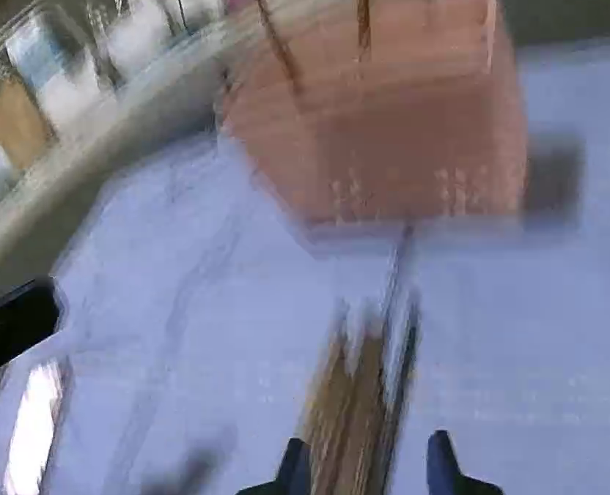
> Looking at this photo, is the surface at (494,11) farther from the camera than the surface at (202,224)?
no
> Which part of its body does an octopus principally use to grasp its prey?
An octopus principally grasps its prey with its sucker-lined arms.
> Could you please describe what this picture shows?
The blurred picture shows several thin brown and dark sticks near the tips of a black gripper, with a pink container standing beyond them on a pale bluish-lilac surface.
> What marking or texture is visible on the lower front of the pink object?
It bears groups of small, pale marks that resemble perforations.
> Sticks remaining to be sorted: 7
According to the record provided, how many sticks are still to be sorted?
There are 7 sticks still to be sorted.
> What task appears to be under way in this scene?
Placing sticks into a container.
